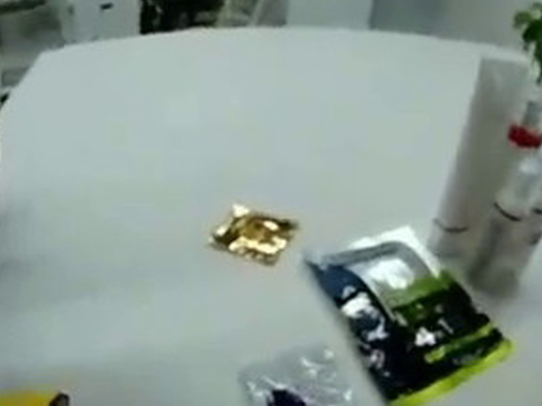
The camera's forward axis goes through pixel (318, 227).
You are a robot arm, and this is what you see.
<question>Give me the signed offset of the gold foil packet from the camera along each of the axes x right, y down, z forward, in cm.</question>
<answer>(-5.5, 1.5, 36.5)</answer>
